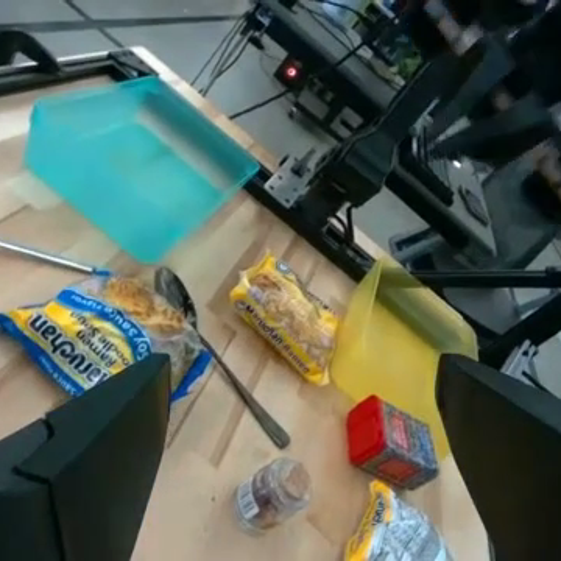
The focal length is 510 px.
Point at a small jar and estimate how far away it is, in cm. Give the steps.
Pixel: (275, 491)
Edge pixels: (238, 515), (307, 473)
Size in the image = √((307 - 238)² + (515 - 473)²) = 81 px
Real size ≈ 6.2 cm
Depth = focal length × real size / size in the image = 510 × 6.2 / 81 = 39.0 cm
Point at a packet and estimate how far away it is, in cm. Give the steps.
Pixel: (108, 321)
Edge pixels: (62, 386), (149, 285)
Size in the image = √((149 - 62)² + (386 - 285)²) = 133 px
Real size ≈ 10.9 cm
Depth = focal length × real size / size in the image = 510 × 10.9 / 133 = 41.8 cm
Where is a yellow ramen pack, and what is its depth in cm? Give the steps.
Pixel: (275, 303)
Edge pixels: (244, 271), (329, 356)
Size in the image = √((329 - 244)² + (356 - 271)²) = 120 px
Real size ≈ 13.0 cm
Depth = focal length × real size / size in the image = 510 × 13.0 / 120 = 55.2 cm
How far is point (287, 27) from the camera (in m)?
1.099
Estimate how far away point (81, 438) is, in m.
0.068
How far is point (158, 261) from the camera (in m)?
0.528
